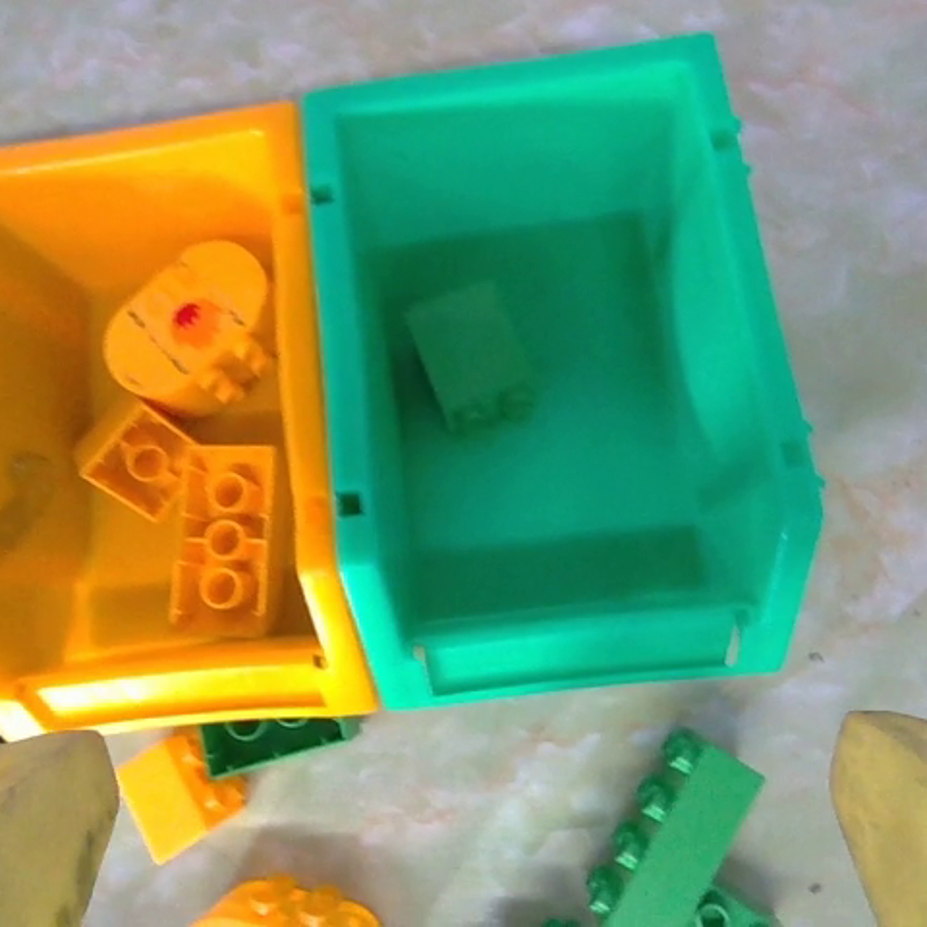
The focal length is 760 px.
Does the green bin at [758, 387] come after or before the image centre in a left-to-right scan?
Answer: after
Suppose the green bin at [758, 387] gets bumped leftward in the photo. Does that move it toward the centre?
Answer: yes
